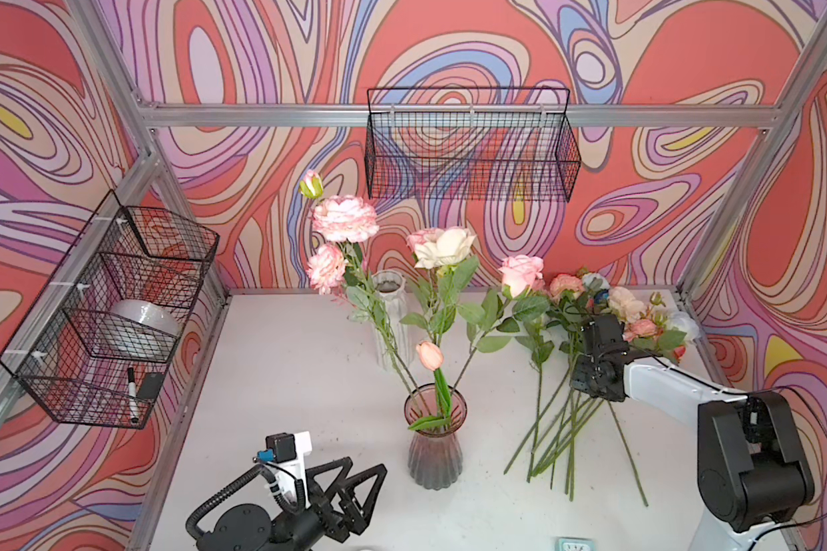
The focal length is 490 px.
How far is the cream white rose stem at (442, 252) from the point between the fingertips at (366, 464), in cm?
31.4
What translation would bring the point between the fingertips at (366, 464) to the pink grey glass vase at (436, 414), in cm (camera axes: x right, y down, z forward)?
9.8, -4.9, 12.7
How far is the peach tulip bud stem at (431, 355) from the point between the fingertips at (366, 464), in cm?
18.1
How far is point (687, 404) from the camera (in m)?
0.59
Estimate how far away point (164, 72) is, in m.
0.87
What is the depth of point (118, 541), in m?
0.85
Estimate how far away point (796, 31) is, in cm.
84.7
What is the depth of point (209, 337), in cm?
118.9
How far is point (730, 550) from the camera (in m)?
0.56
